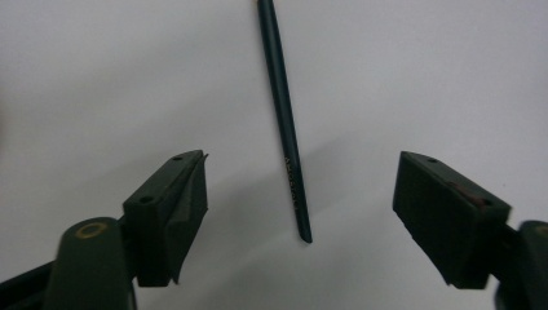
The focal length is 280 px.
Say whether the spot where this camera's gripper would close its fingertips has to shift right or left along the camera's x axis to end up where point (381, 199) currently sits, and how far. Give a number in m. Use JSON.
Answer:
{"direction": "right", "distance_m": 0.041}

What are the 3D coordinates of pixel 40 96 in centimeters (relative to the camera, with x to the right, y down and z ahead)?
(-9.8, -2.5, 11.7)

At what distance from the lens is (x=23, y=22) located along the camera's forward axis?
0.387 ft

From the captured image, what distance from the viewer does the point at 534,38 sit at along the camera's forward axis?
14.9 cm

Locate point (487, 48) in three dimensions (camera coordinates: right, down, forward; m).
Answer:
(0.111, -0.056, 0.145)

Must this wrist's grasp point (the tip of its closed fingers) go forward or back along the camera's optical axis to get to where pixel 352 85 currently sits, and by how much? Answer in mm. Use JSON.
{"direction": "forward", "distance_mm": 21}

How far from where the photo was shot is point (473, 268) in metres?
0.07

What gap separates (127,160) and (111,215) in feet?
0.08

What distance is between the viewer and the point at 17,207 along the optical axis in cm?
11.2

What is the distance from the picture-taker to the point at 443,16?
143 mm

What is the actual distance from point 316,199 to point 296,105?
0.04m

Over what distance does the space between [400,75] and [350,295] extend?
107 millimetres

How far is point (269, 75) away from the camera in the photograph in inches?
5.04

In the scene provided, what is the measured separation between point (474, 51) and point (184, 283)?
181mm

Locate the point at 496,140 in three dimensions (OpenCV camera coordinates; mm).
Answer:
(114, -8, 142)

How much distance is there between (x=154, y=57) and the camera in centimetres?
12.4

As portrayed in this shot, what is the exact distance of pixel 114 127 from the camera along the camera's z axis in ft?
0.39

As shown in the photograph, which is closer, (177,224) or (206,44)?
(177,224)

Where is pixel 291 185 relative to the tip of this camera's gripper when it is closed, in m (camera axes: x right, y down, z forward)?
(-0.002, 0.006, 0.012)

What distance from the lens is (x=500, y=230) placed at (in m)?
0.06

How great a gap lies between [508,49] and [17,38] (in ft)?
0.77

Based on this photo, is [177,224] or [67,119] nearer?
[177,224]

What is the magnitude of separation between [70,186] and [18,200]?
0.02 metres

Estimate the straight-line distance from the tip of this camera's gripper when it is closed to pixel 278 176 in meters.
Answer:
0.01

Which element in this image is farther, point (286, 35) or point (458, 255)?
point (286, 35)
